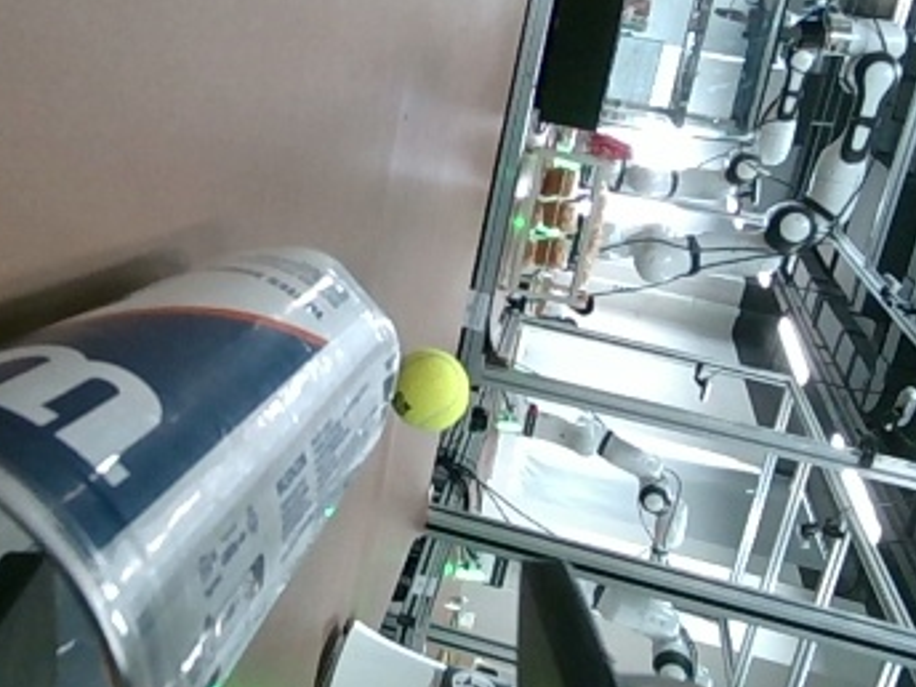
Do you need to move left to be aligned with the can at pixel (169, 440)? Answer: Yes.
